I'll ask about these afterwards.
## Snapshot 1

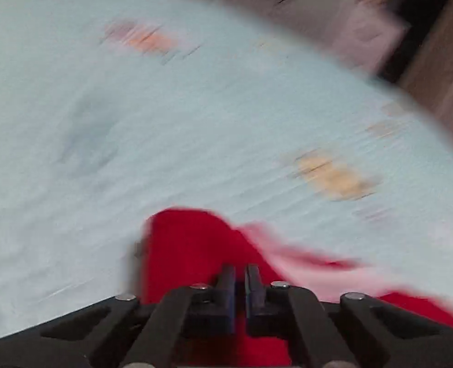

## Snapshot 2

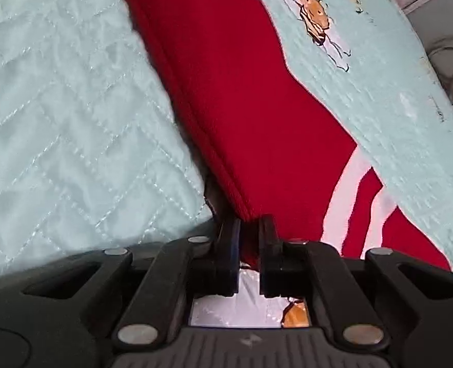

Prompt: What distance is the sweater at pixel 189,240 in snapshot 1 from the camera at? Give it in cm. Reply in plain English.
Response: Looking through the camera, the sweater at pixel 189,240 in snapshot 1 is about 16.1 centimetres away.

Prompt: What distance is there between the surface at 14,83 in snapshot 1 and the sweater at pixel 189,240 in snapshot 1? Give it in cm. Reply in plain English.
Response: A string stretched from the surface at 14,83 in snapshot 1 to the sweater at pixel 189,240 in snapshot 1 would measure 23.2 centimetres.

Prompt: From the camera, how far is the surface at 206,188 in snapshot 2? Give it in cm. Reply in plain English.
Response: The surface at 206,188 in snapshot 2 sits 16.1 centimetres from the camera.

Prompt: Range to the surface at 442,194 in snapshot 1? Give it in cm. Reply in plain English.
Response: The surface at 442,194 in snapshot 1 appears at a camera distance of 50.9 centimetres.

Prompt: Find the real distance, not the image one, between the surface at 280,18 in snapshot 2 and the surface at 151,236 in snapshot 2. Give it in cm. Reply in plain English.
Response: The direct distance between the surface at 280,18 in snapshot 2 and the surface at 151,236 in snapshot 2 works out to 23.9 centimetres.

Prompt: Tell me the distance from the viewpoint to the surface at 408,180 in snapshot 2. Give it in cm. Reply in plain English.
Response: In camera coordinates, the surface at 408,180 in snapshot 2 has a depth of 37.0 centimetres.

